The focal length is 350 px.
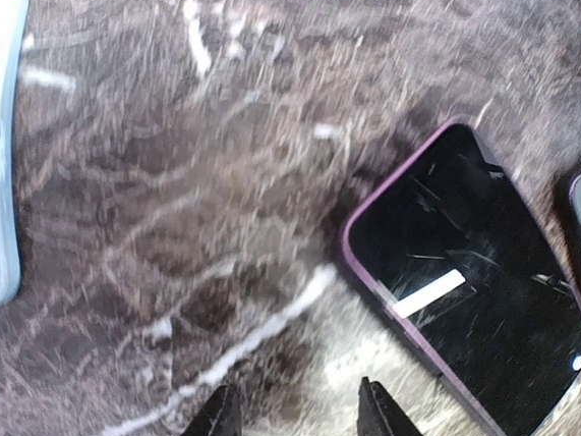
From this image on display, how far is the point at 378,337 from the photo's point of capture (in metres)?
0.126

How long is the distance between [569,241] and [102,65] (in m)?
0.236

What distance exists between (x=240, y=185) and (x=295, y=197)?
0.020 m

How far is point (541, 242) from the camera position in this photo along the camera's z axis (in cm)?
11.8

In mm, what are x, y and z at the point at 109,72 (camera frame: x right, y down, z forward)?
(-72, -58, 119)

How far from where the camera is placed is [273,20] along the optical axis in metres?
0.130

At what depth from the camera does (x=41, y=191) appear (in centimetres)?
11.2

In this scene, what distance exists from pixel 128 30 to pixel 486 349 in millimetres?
194

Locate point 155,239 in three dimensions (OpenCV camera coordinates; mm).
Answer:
(-48, 8, 117)

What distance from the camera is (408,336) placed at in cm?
11.1

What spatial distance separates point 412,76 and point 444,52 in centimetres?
2.6

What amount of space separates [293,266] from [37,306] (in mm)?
102

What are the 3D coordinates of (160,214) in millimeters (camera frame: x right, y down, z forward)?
(-46, -1, 118)

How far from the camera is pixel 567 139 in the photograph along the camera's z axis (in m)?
0.151

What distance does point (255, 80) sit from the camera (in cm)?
12.7

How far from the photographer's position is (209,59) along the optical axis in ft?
0.409

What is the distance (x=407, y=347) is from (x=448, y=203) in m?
0.059

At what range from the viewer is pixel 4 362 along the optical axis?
0.103 meters
